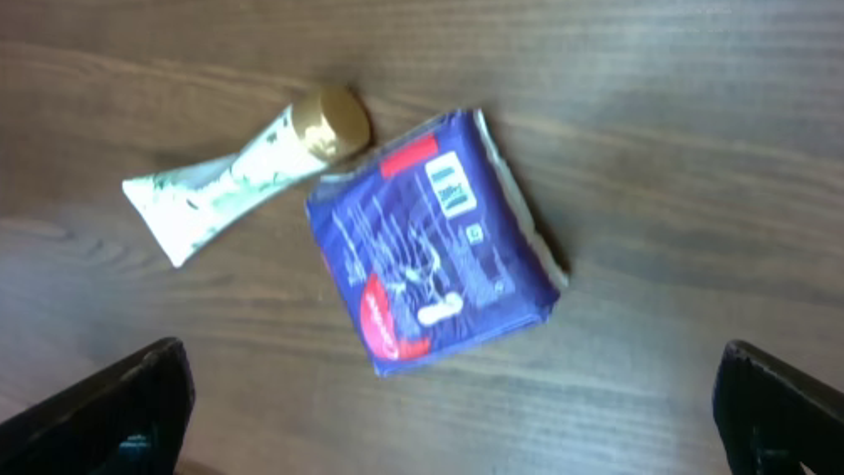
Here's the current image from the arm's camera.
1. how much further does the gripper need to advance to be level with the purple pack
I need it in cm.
18.6
